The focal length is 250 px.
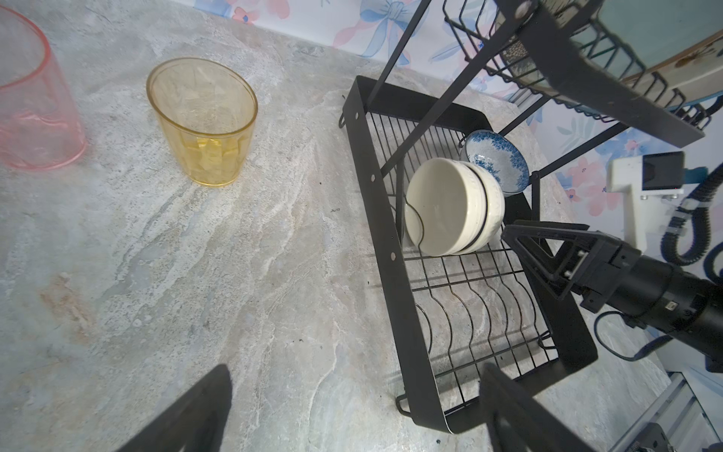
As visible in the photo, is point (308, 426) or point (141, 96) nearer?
point (308, 426)

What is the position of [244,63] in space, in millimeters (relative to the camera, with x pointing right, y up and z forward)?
(-164, 232, 374)

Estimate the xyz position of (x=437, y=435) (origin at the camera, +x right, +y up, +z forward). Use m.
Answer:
(0.090, -0.209, 0.278)

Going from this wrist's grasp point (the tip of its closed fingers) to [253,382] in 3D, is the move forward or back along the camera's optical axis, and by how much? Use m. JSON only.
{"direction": "forward", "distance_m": 0.135}

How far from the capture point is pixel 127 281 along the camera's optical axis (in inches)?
8.67

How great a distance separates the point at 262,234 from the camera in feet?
0.935

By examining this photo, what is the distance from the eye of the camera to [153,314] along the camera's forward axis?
219 millimetres

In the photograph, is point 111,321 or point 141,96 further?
point 141,96

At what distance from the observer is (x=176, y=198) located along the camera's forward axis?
262mm

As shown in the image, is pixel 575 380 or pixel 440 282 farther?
pixel 575 380

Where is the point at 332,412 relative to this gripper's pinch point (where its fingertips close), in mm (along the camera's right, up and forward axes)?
(-22, -112, 151)

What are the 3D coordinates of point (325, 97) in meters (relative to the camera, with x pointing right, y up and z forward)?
(-0.050, 0.206, 0.417)

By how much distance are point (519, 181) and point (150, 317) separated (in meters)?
0.501

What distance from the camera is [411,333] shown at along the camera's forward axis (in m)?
0.243

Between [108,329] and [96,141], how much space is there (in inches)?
6.93

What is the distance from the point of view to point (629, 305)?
24.2 cm

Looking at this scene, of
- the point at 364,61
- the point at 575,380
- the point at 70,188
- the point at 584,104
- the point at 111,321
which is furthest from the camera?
the point at 364,61

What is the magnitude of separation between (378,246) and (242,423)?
0.665 ft

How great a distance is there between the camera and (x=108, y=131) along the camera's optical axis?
26.1cm

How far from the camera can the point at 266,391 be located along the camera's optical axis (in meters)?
0.230

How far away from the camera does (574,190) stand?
2.242 feet

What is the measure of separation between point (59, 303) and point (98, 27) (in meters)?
0.307

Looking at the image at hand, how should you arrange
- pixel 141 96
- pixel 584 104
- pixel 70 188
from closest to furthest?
pixel 584 104 < pixel 70 188 < pixel 141 96

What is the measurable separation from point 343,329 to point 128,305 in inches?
7.71

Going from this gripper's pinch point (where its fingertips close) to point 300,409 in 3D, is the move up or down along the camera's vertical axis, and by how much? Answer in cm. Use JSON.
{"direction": "down", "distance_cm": 10.3}

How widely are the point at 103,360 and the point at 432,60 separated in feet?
2.382

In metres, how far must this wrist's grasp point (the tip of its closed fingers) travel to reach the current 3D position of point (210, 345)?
0.191
